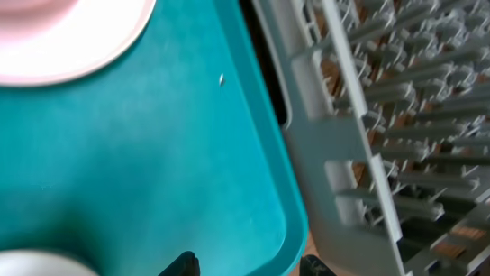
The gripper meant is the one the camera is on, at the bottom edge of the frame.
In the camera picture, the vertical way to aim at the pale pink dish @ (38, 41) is up.
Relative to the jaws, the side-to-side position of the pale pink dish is 14.1 cm left.
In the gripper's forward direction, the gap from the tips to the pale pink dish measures 13.9 cm.
